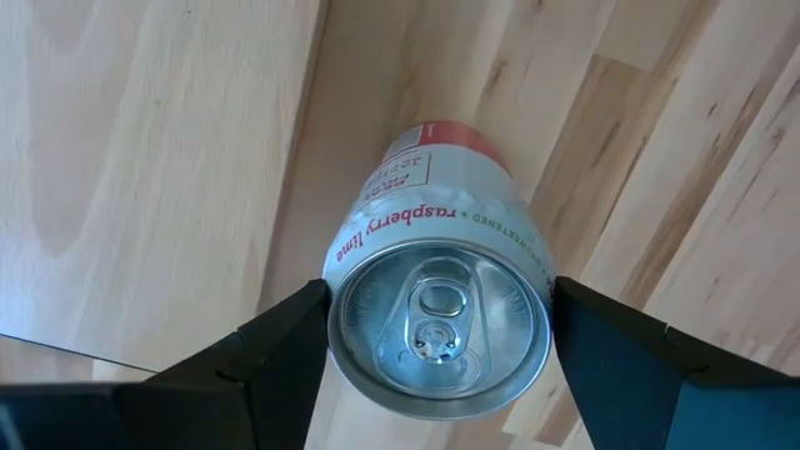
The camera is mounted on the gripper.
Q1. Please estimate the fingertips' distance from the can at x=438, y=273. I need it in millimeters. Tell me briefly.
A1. It measures 15 mm.

